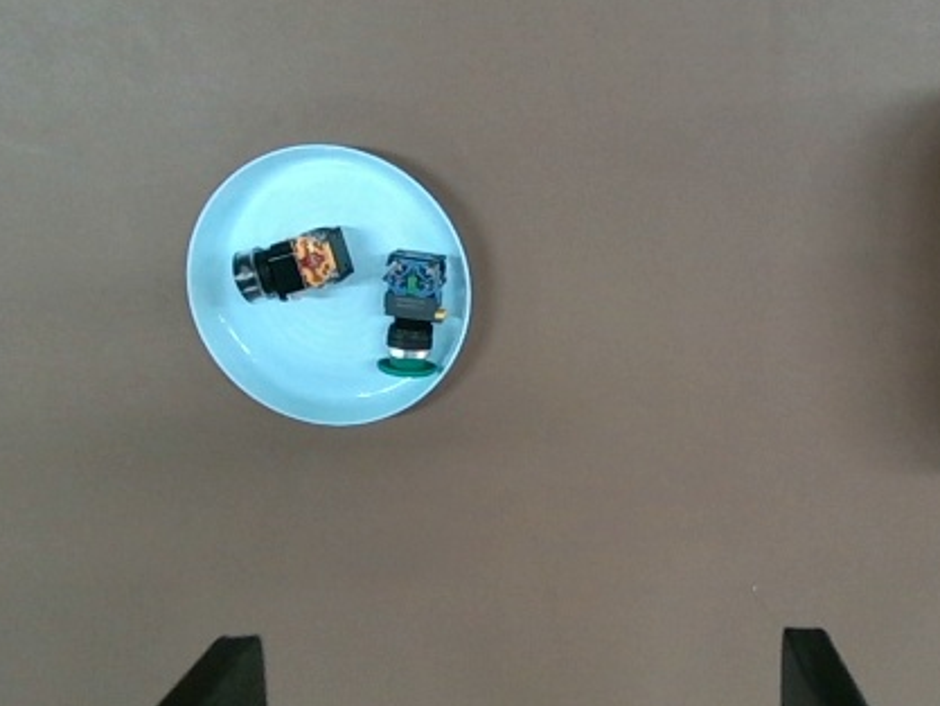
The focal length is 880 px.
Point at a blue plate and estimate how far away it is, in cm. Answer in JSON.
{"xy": [242, 334], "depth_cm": 58.3}
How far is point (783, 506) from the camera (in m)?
0.603
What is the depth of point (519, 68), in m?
0.542
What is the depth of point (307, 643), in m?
0.640
